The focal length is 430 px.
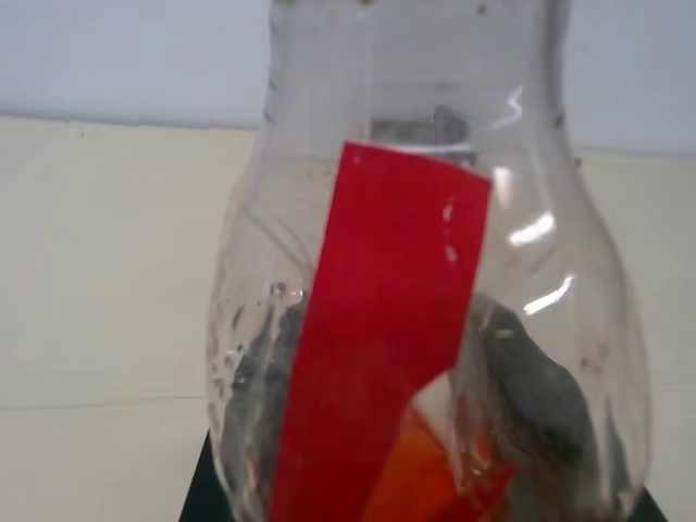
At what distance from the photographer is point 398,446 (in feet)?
0.339

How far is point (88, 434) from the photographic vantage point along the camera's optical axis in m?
0.196

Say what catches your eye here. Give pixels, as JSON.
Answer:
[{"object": "red label", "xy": [380, 327]}]

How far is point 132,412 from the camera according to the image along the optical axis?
0.207m

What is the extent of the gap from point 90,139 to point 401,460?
1.612 feet

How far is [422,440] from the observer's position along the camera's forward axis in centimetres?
10.9

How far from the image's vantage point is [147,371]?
22.8cm

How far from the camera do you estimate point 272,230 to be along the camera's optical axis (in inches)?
7.86

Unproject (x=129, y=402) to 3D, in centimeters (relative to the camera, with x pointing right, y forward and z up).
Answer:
(-10.8, 21.1, -7.0)

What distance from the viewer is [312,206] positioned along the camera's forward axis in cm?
20.3

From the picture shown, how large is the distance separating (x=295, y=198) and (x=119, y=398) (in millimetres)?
133

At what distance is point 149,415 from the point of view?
0.677 ft

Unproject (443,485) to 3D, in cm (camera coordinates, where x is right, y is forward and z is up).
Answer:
(2.1, 9.6, -5.0)
